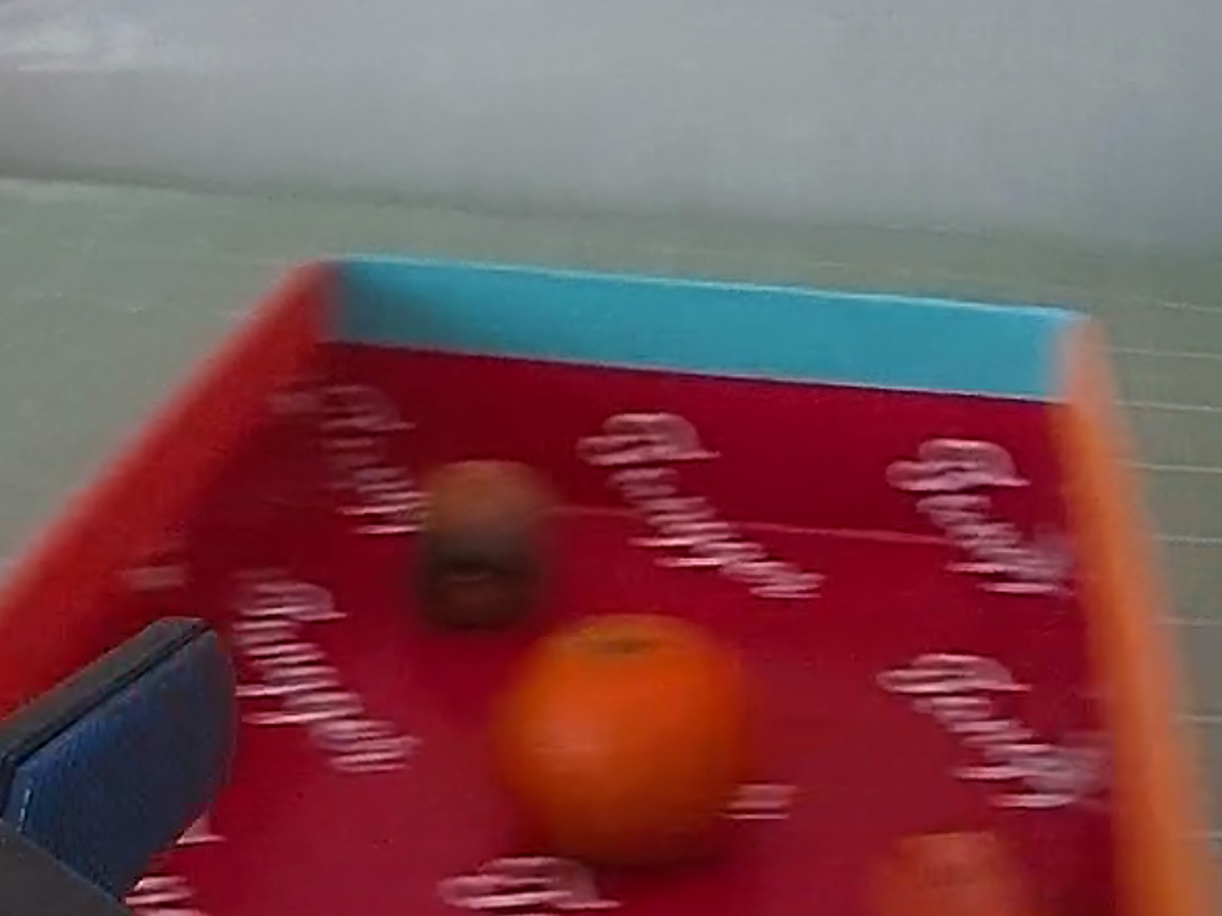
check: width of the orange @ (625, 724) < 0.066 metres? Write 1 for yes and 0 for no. 1
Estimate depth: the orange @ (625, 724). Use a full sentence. Along the camera's viewing axis, the orange @ (625, 724) is 0.228 metres out.
